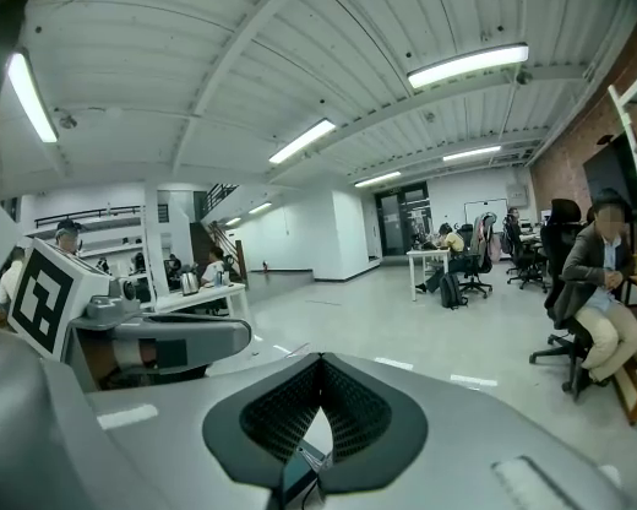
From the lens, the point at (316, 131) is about 208.6 cm away.
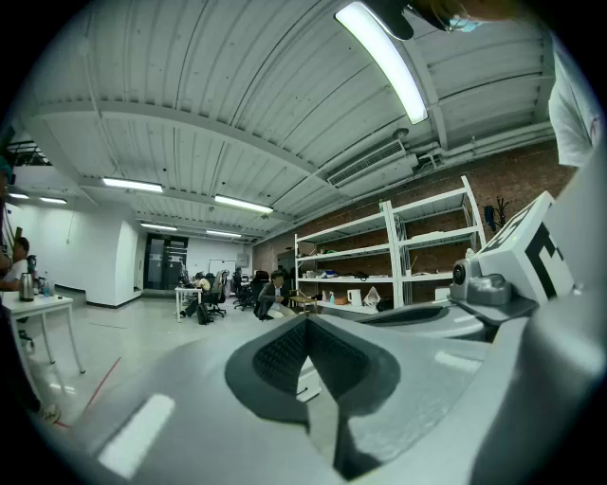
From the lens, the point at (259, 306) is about 230.7 cm away.
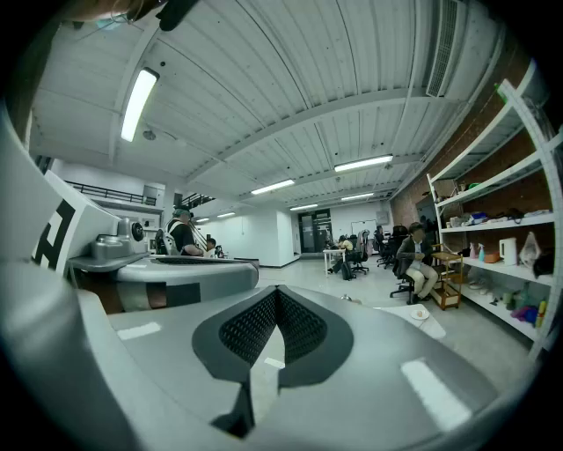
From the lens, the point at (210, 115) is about 146.3 cm away.
